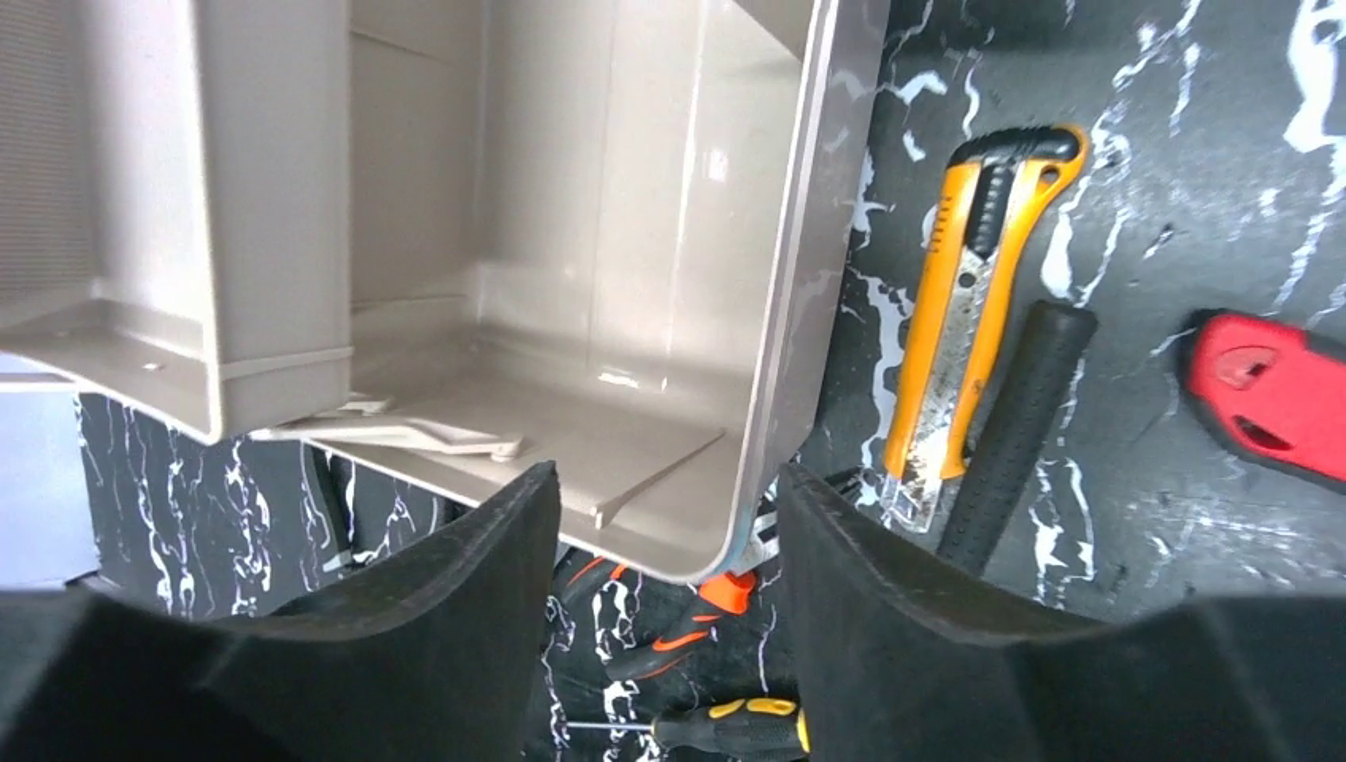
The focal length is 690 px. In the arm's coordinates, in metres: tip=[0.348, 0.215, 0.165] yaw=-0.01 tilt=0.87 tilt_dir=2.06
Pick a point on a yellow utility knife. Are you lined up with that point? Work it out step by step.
Yellow utility knife: pixel (969, 302)
Spot straight below the gripper: (808, 398)
Error right in the image ≈ 0.051 m
Error up in the image ≈ 0.035 m
Image right, in the arm's axes = (cos(yaw), sin(yaw)) = (cos(-0.01), sin(-0.01)) = (1.000, -0.010)
Image up, in the arm's axes = (-sin(yaw), cos(yaw)) = (0.010, 1.000)
Move = error right · image right + error up · image up = 0.051 · (1.000, -0.010) + 0.035 · (0.010, 1.000) = (0.051, 0.034) m
Target = tip + move = (0.348, 0.215) + (0.051, 0.034) = (0.399, 0.249) m
Distance to move = √(0.051² + 0.034²) = 0.061 m
Lined up (within 0.02 m)? 0.061 ≥ 0.02, so no
